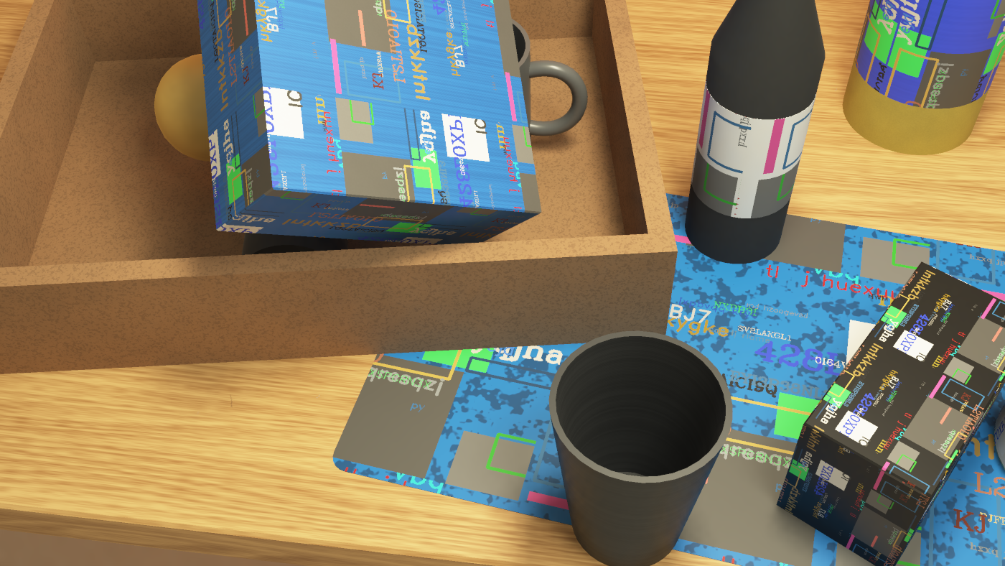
As the crow flies, the box at 899,416 to the point at 148,200 is 0.479 m.
As the crow flies, the point at 451,440 to the cup at 636,432 is 0.104 m.
As the crow flies, the point at 608,20 to the point at 175,248 is 0.314 m.
